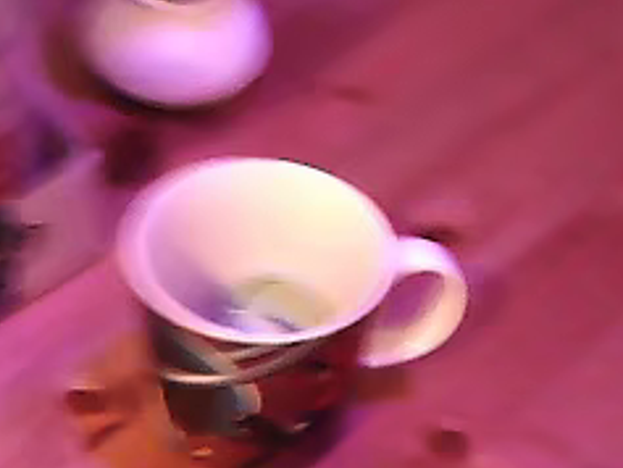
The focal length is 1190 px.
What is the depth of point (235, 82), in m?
0.536
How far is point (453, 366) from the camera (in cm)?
43.6
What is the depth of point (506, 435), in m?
0.414
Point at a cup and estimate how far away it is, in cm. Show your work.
Location: (272, 282)
Edge pixels: (167, 178), (352, 390)
Apparent size = √((352 - 167)² + (390 - 178)²) = 281 px
True size ≈ 9.1 cm
Distance from the camera = focal length · true size / apparent size = 1190 · 9.1 / 281 = 38.5 cm
